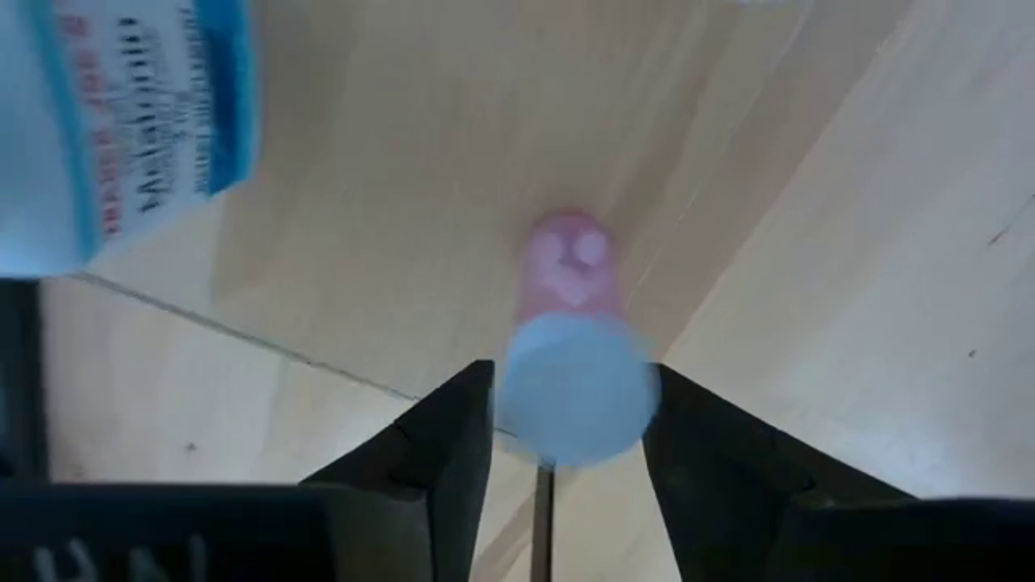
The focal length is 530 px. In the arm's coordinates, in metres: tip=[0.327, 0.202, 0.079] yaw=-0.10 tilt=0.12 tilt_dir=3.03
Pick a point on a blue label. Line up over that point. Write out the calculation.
Blue label: at (131, 120)
Going straight down, the gripper lands at: (570, 387)
Error right in the image ≈ -0.076 m
Error up in the image ≈ 0.054 m
Image right, in the arm's axes = (cos(yaw), sin(yaw)) = (cos(-0.10), sin(-0.10)) = (0.995, -0.100)
Image up, in the arm's axes = (-sin(yaw), cos(yaw)) = (0.100, 0.995)
Move = error right × image right + error up × image up = -0.076 × (0.995, -0.100) + 0.054 × (0.100, 0.995) = (-0.070, 0.061) m
New position = tip + move = (0.327, 0.202) + (-0.070, 0.061) = (0.257, 0.263) m
Length of the move = √((-0.070)² + 0.061²) = 0.093 m
Lined up before moving (within 0.02 m)? 0.093 ≥ 0.02, so no
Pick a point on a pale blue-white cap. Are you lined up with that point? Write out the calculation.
Pale blue-white cap: at (573, 371)
Going straight down, the gripper lands at: (570, 387)
Error right in the image ≈ 0.001 m
Error up in the image ≈ 0.012 m
Image right, in the arm's axes = (cos(yaw), sin(yaw)) = (cos(-0.10), sin(-0.10)) = (0.995, -0.100)
Image up, in the arm's axes = (-sin(yaw), cos(yaw)) = (0.100, 0.995)
Move = error right × image right + error up × image up = 0.001 × (0.995, -0.100) + 0.012 × (0.100, 0.995) = (0.002, 0.012) m
New position = tip + move = (0.327, 0.202) + (0.002, 0.012) = (0.329, 0.214) m
Length of the move = √(0.002² + 0.012²) = 0.012 m
Lined up (within 0.02 m)? 0.012 < 0.02, so yes
